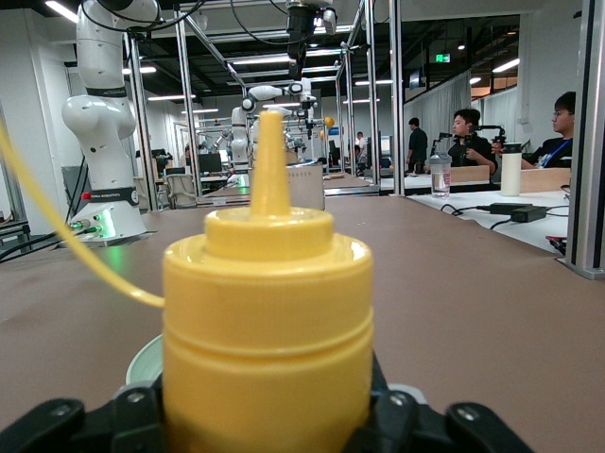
> Quick one: in the hand's frame, is the bottle at (269, 330) up or down from the tool line, and how far in m? Format: JSON Positive means down.
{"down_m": -0.045}
> Compute the left/right, up/down and forward/back components of the move to the plate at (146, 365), in the hand frame. (Unit: m) Format: JSON Positive means right and down and forward.
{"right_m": -0.129, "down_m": 0.081, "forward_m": 0.153}
> Tell me the distance between the camera and the bottle at (269, 330). (Unit: m) Format: JSON
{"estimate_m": 0.085}
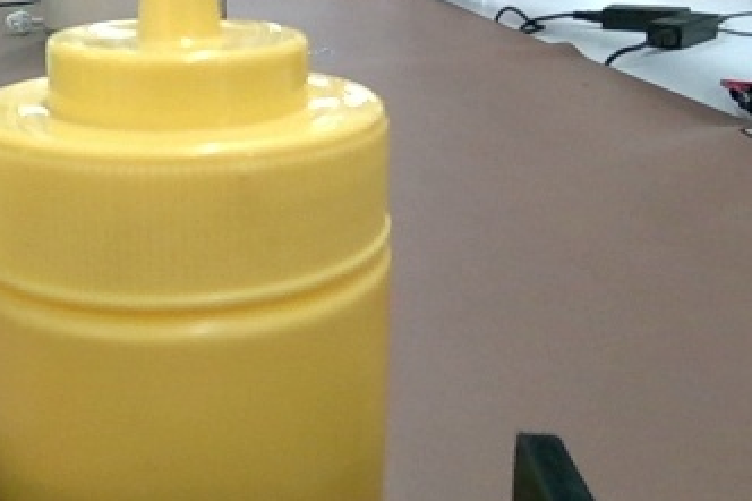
> Quick one: in the hand's frame, is the yellow squeeze bottle up or down from the tool line, and how far in m? Format: JSON Use signs: + is down.
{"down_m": -0.060}
> Tell me the distance between the camera and the yellow squeeze bottle. (Unit: m) Format: JSON
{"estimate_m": 0.097}
